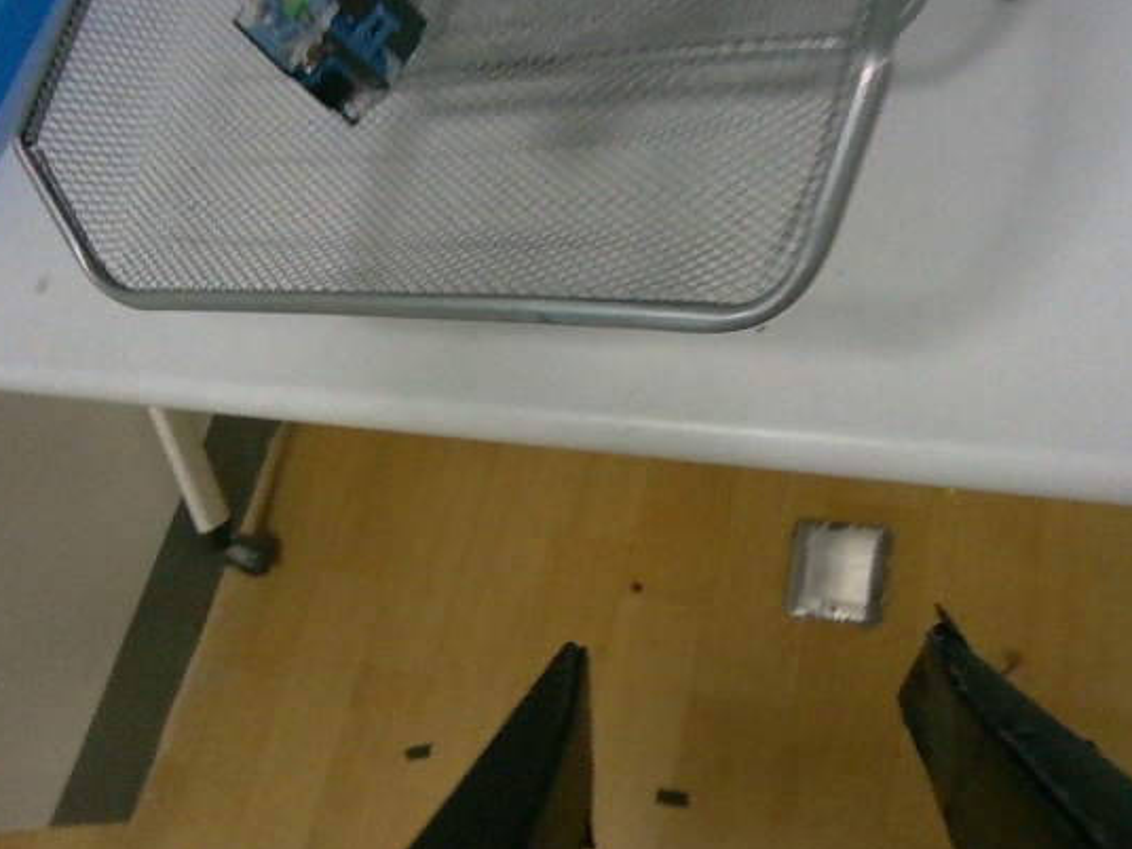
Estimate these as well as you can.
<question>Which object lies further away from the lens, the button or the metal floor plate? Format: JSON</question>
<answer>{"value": "metal floor plate"}</answer>
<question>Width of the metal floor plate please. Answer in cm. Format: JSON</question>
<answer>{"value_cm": 10.5}</answer>
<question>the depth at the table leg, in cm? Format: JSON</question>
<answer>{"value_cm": 116.9}</answer>
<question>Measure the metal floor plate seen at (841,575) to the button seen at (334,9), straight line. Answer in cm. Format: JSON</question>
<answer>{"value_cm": 81.8}</answer>
